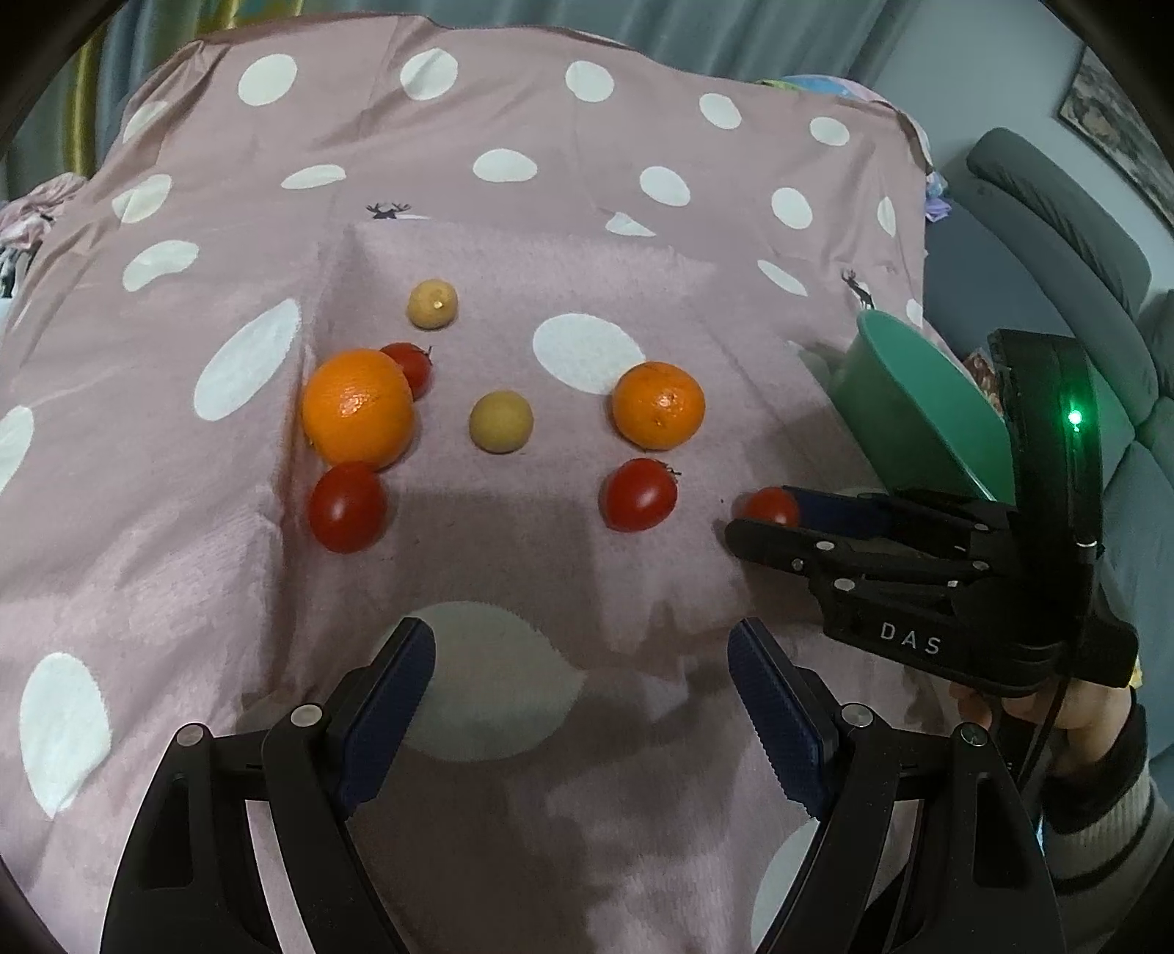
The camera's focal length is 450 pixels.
[request] Before grasping, the arm should get the green bowl at [919, 419] into the image centre. Should the camera yaw right or left?
[reply] right
[request] If the camera panned left, would the dark red tomato at [348, 501]'s distance from the centre of the view grow?
[reply] no
